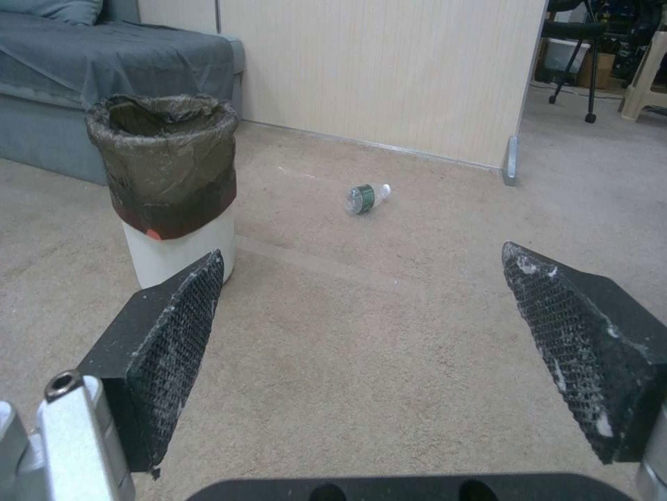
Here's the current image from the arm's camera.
1. How far does the point at 479,460 lie from the point of view of this shot?
(A) 41.3 inches
(B) 19.0 inches
B
2. How far does the point at 467,273 lie from the point of view of this shot?
(A) 32.4 inches
(B) 17.1 inches
A
3. How far does the point at 188,21 lie from the point of view of this shot?
(A) 119.9 inches
(B) 60.5 inches
B
4. How far does the point at 470,197 lie from the point of view of this shot?
(A) 46.0 inches
(B) 86.0 inches
(C) 160.6 inches
(D) 300.1 inches
A
5. How far does the point at 316,151 lie from the point of view of this shot?
(A) 53.5 inches
(B) 27.0 inches
A
6. How far does the point at 501,430 lie from the point of view of this shot?
(A) 20.5 inches
(B) 32.9 inches
A
7. Compute the depth of the point at 286,373 in camera coordinates.
(A) 7.2 inches
(B) 38.4 inches
(C) 12.6 inches
(D) 22.0 inches
D
8. How far from the point at 188,21 is the point at 470,197?
(A) 30.4 inches
(B) 53.5 inches
B
